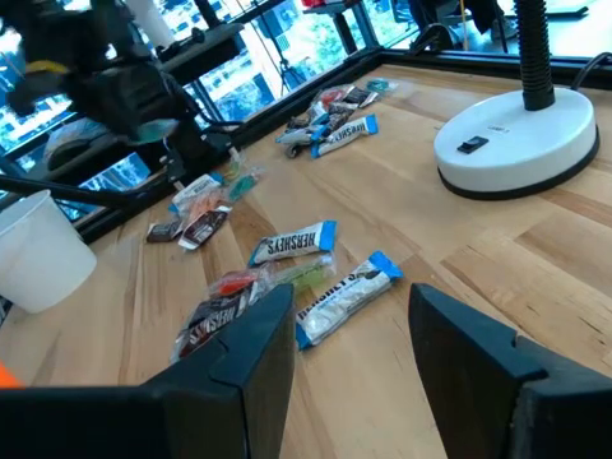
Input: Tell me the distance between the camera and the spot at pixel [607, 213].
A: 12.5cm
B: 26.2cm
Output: B
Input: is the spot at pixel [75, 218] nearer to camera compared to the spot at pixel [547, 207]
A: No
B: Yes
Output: A
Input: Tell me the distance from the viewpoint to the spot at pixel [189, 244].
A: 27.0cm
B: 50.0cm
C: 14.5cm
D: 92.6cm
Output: B
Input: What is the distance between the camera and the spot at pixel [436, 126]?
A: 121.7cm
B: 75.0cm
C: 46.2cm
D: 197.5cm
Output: C
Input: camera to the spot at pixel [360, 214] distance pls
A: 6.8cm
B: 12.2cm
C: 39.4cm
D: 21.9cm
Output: C
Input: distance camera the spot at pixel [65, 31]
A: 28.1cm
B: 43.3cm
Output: B
